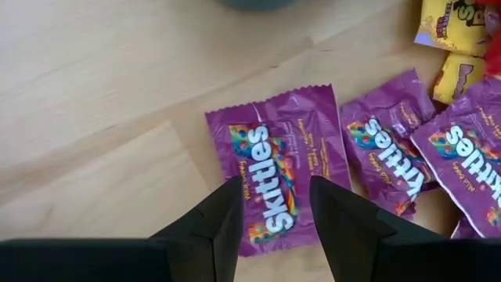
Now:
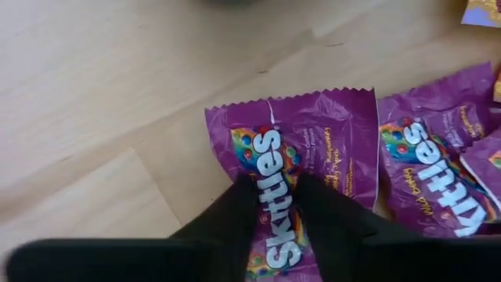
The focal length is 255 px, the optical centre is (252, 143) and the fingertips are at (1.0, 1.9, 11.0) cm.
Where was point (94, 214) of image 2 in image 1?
[134, 173]
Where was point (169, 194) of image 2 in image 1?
[198, 159]
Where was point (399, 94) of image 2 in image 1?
[358, 99]
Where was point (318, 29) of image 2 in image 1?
[315, 39]
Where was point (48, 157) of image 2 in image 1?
[97, 126]
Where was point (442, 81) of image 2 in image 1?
[386, 86]
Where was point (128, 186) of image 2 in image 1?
[164, 151]
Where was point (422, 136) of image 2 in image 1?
[377, 128]
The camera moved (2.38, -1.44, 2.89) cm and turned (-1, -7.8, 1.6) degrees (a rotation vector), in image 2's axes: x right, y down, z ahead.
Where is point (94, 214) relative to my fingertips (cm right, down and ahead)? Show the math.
Match in image 1: (134, 173)
Lens distortion: small
Corrected for the turn = (134, 173) rotated by (1, 7.8, -1.6) degrees = (175, 170)
Disparity in x = 175 - 94 = 81 px
Pixels from centre = 175 - 252 = -77 px
Depth = (focal length × move right - pixels from centre × move ahead) / disparity = (255 × 2.38 - (-77) × 2.89) / 81 = (606.9 - (-222.53)) / 81 = 829.43 / 81 = 10.2 cm
Right of the camera = (x - centre x) × depth / focal length = (94 - 252) × 10.2 / 255 = -6.3 cm
Down from the camera = (y - centre y) × depth / focal length = (214 - 143) × 10.2 / 255 = 2.8 cm
From the fingertips = (right, down, depth) - fingertips = (-6.3, 2.8, 10.2) - (1.0, 1.9, 11.0) = (-7.3, 0.9, -0.8) cm
Between the fingers? no
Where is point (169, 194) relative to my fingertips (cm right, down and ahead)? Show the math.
Match in image 1: (198, 159)
Lens distortion: small
Corrected for the turn = (198, 159) rotated by (1, 7.8, -1.6) degrees = (234, 155)
Disparity in x = 234 - 169 = 65 px
Pixels from centre = 234 - 252 = -18 px
Depth = (focal length × move right - pixels from centre × move ahead) / disparity = (255 × 2.38 - (-18) × 2.89) / 65 = (606.9 - (-52.02)) / 65 = 658.92 / 65 = 10.1 cm
Right of the camera = (x - centre x) × depth / focal length = (169 - 252) × 10.1 / 255 = -3.3 cm
Down from the camera = (y - centre y) × depth / focal length = (194 - 143) × 10.1 / 255 = 2.0 cm
From the fingertips = (right, down, depth) - fingertips = (-3.3, 2.0, 10.1) - (1.0, 1.9, 11.0) = (-4.3, 0.1, -0.9) cm
Between the fingers? maybe
